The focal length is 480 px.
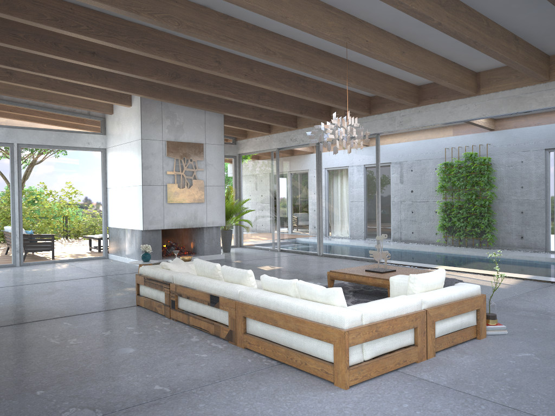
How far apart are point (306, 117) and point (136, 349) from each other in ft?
24.2

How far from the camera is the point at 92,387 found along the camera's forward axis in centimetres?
353

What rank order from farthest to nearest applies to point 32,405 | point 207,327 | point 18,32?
1. point 18,32
2. point 207,327
3. point 32,405

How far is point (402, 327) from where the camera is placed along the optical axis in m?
3.81

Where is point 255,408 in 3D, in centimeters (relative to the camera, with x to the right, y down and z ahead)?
(-15, 130, 312)

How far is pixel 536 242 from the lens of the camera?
1168cm

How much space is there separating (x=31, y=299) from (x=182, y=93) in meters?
5.09

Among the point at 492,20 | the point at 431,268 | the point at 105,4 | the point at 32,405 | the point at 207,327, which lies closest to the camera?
the point at 32,405

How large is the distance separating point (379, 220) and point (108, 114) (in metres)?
6.71

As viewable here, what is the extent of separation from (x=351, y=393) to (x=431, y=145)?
11.7 meters

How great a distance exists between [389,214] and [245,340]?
11533 mm

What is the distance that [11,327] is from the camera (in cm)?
527

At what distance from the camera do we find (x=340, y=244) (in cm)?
1112

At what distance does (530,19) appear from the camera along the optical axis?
20.3 feet

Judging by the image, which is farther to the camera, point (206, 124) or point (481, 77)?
point (206, 124)

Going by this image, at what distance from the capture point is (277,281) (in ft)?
14.1

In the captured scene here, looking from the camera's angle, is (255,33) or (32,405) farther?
(255,33)

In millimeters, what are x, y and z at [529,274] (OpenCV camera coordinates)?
(4562, 1213, 8709)

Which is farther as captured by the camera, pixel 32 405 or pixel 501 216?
pixel 501 216

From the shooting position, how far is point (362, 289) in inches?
280

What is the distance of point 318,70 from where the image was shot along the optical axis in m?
7.54

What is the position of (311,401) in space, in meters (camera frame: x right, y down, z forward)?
(0.23, 1.30, 3.22)

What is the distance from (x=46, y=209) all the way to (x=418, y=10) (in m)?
9.08
